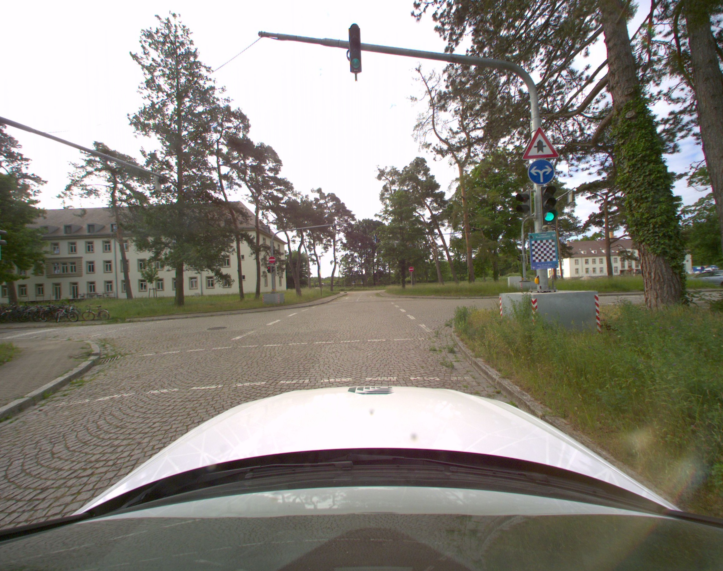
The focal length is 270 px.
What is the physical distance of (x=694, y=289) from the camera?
6.47 m

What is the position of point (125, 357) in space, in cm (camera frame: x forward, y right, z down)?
(750, -669, 200)

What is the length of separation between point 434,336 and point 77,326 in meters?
19.4

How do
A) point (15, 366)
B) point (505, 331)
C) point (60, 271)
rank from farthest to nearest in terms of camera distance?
1. point (60, 271)
2. point (15, 366)
3. point (505, 331)

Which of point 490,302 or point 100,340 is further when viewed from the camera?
point 100,340

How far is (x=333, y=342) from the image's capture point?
7276 mm

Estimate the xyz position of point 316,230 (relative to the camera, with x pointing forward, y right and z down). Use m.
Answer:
(27.43, -5.04, -5.38)

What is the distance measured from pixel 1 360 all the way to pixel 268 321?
7.42 metres

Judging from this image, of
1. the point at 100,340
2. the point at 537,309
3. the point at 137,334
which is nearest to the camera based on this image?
the point at 537,309

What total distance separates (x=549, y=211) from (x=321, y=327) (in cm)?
775

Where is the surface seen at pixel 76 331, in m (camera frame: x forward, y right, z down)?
(12.73, -13.63, 2.19)

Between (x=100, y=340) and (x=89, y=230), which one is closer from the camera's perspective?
(x=100, y=340)

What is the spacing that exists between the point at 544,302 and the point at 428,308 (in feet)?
30.8

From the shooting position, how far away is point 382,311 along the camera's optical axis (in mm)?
14854

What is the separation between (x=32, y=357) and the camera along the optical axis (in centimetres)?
719

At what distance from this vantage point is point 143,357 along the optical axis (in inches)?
283

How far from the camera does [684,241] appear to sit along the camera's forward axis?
6.61m

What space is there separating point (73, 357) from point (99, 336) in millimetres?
5040

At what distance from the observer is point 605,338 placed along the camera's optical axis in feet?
15.5

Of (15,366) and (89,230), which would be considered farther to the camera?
(89,230)

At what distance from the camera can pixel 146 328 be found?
1228cm

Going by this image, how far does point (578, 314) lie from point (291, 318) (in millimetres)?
11138

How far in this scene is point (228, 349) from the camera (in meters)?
7.10
